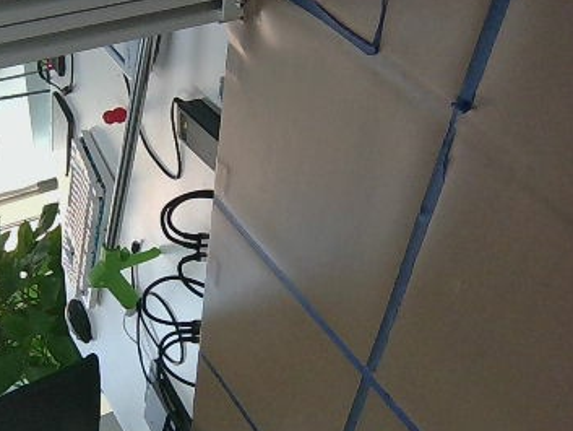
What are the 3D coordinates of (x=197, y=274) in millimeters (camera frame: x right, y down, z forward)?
(-108, 71, 908)

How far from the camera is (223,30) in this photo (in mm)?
775

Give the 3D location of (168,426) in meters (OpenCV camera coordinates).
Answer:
(-0.200, 0.358, 1.263)

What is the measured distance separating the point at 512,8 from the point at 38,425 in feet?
3.055

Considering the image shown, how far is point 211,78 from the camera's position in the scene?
82.2 cm

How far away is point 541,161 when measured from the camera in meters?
0.405

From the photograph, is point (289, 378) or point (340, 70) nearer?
point (340, 70)

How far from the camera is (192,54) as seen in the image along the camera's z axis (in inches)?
33.11

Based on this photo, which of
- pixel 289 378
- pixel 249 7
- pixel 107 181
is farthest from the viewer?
pixel 107 181

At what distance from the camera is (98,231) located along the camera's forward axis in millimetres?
1272

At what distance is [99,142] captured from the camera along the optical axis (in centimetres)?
119.1

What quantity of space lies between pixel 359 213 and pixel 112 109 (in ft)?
2.159

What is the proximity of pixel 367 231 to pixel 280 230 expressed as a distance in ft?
0.396

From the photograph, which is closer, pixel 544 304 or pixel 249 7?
pixel 544 304

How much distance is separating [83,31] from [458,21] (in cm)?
24.4

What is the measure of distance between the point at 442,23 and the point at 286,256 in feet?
0.898

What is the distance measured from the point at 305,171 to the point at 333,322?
0.418 feet

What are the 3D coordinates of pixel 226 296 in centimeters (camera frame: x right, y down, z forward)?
(-6.2, 8.4, 77.9)

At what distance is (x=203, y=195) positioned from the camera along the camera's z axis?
810 mm

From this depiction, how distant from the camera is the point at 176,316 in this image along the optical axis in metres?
1.125

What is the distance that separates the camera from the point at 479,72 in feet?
1.383

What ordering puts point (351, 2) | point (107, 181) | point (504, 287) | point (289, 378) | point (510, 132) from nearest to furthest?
point (510, 132) → point (504, 287) → point (351, 2) → point (289, 378) → point (107, 181)

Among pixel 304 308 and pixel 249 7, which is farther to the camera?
pixel 304 308
